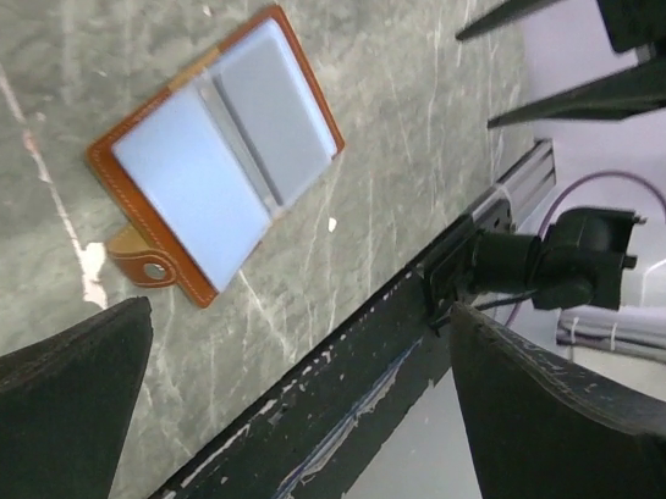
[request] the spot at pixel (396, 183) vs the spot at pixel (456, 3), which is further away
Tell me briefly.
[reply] The spot at pixel (456, 3), by depth.
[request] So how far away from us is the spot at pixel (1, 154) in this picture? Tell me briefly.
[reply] Close to 20.9 cm.
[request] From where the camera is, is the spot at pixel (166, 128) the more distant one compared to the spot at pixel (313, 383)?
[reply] no
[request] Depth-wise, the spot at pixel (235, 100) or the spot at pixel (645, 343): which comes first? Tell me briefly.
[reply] It's the spot at pixel (235, 100).
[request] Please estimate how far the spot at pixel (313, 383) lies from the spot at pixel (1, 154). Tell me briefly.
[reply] Somewhere around 24.2 cm.
